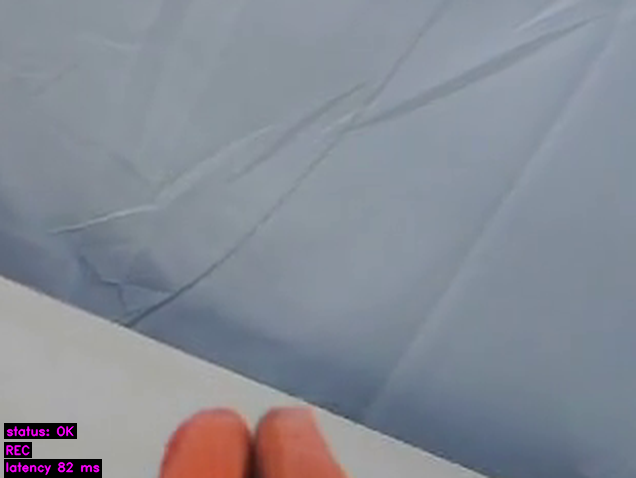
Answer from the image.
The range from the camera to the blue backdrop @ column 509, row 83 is 30 inches.
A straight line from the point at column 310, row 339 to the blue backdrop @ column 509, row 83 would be 10 inches long.
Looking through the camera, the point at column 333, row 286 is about 31 inches away.
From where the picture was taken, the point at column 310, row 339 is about 32 inches away.
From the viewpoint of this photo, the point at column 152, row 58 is 28 inches away.
